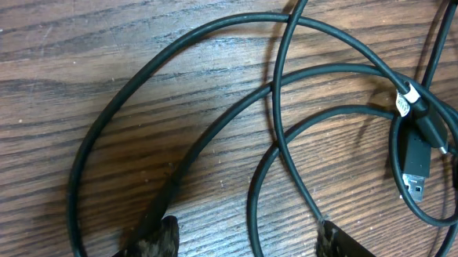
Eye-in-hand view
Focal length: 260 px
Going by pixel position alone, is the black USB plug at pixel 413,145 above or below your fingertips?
Above.
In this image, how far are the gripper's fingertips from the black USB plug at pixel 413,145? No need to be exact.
Approximately 0.10 m.
